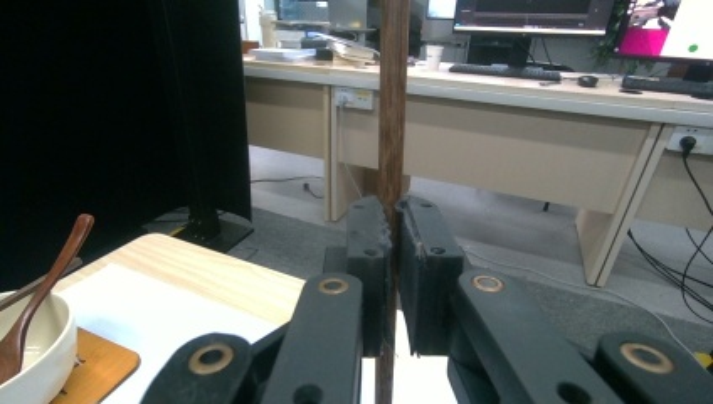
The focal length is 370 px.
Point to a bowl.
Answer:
(29,354)

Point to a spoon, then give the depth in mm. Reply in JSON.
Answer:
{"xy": [39, 292], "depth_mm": 308}

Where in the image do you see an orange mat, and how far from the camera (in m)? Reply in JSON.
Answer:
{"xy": [101, 367], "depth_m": 0.326}

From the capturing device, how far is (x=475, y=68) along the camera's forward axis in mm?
1578

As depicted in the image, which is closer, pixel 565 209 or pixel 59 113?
pixel 59 113

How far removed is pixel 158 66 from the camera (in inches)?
54.43

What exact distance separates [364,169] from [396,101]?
6.449 ft

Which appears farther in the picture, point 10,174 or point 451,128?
point 451,128

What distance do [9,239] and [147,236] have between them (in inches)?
35.44

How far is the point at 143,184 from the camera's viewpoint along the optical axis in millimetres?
1457

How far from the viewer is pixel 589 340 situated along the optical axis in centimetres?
122.9

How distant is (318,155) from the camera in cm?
177.6

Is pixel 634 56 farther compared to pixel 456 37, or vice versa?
pixel 456 37

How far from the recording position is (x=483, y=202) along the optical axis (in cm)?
213.7

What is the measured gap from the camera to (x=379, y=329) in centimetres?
7.6

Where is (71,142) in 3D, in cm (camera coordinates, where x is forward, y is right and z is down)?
(118.0, -92.8, -19.6)

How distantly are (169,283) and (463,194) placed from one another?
199.0 cm

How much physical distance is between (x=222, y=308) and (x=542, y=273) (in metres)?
1.504

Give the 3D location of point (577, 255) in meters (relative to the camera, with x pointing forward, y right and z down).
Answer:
(1.684, 1.025, 0.243)

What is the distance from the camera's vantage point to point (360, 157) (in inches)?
66.20
